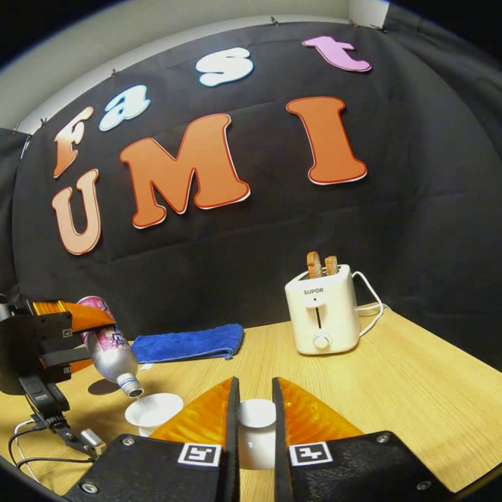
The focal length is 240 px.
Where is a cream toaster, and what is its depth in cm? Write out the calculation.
Pixel: (320, 309)
Endpoints: (290, 316), (356, 305)
Span in the image = sqrt((356 - 290)**2 + (316 - 305)**2) = 67 px
Real span ~ 11.7 cm
Depth = focal length * real span / span in the image = 240 * 11.7 / 67 = 41.9 cm
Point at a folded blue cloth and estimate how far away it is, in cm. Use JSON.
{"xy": [187, 345], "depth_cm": 56.4}
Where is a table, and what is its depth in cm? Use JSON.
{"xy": [432, 396], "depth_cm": 18.9}
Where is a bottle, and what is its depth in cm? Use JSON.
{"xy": [113, 357], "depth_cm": 24.4}
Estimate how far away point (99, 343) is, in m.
0.251
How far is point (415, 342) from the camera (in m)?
0.331
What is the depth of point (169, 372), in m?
0.458
